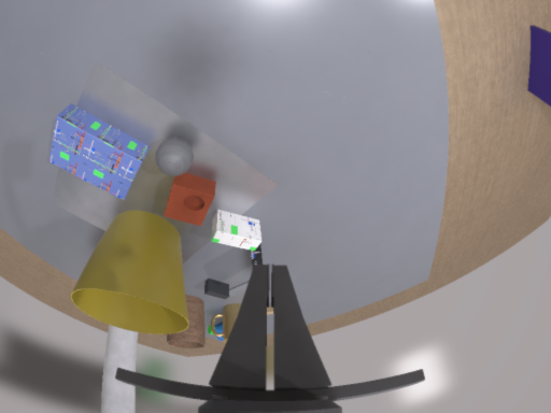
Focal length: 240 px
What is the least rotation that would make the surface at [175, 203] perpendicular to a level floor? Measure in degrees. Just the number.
90

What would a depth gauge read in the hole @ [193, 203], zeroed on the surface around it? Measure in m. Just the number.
0.008

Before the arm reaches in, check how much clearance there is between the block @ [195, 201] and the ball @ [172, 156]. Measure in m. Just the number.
0.013

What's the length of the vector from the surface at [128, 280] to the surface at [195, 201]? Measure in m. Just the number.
0.129

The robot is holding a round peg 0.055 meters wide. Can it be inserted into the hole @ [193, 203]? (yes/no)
No.

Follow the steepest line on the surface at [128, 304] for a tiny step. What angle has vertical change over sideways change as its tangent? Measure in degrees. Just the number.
80

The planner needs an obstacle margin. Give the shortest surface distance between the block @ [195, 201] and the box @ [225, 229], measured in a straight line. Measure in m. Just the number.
0.019

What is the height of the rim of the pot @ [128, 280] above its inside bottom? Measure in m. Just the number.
0.140

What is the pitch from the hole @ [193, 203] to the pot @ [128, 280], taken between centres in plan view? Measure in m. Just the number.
0.146

